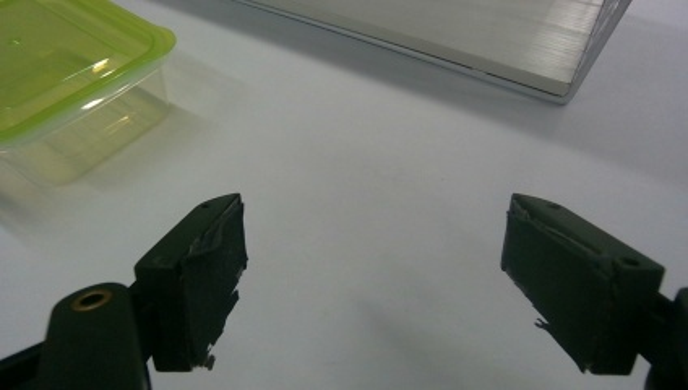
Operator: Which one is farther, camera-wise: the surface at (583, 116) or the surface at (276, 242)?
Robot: The surface at (583, 116), by depth.
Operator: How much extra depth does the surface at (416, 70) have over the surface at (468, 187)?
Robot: Close to 6.3cm.
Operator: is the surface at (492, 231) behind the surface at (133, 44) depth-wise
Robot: No.
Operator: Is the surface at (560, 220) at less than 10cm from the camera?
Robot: Yes.
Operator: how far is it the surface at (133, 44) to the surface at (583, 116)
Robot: That's roughly 27.7cm.
